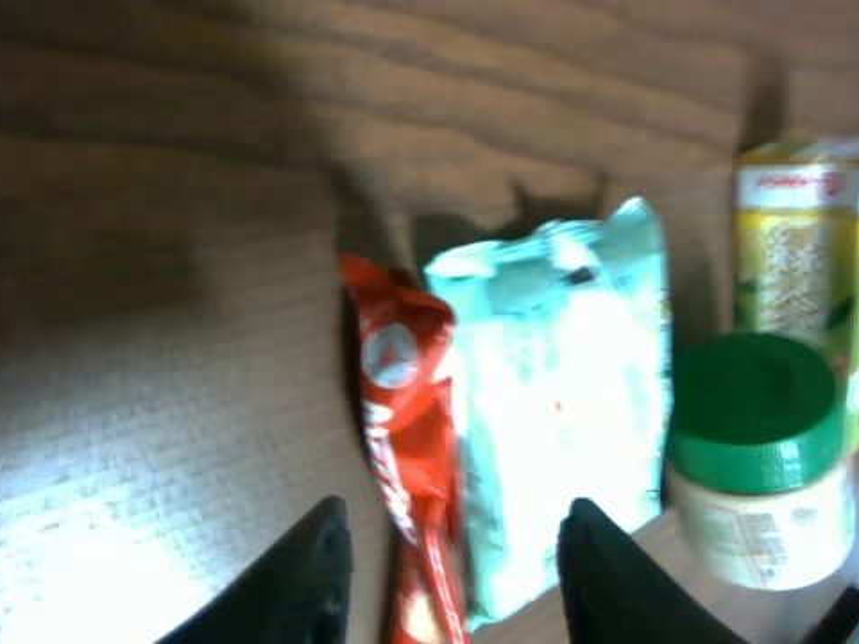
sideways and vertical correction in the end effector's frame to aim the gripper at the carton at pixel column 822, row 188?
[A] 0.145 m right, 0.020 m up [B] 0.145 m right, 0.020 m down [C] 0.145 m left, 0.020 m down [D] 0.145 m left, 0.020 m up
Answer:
[A] 0.145 m right, 0.020 m up
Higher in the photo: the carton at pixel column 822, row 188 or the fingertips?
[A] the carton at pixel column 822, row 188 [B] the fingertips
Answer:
[A] the carton at pixel column 822, row 188
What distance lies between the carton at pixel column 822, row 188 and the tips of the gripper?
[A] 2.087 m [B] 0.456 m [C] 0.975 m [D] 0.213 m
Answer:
[D] 0.213 m
